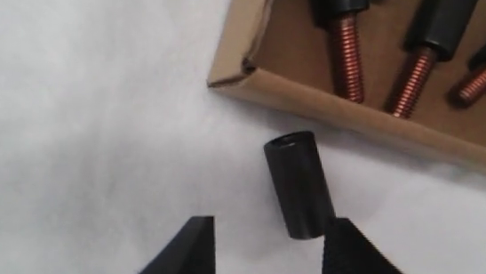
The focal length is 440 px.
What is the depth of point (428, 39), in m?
0.15
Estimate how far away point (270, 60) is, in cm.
15.2
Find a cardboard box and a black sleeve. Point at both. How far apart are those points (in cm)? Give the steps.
Cardboard box: at (355, 115), depth ≈ 11.0 cm
Black sleeve: at (300, 185), depth ≈ 14.5 cm
Difference across the image ≈ 2.4 cm
Depth difference = 14.5 - 11.0 = 3.5 cm
Distance = √(difference across the image² + depth difference²) = √(2.4² + 3.5²) = 4.2 cm
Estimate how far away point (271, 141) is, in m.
0.16
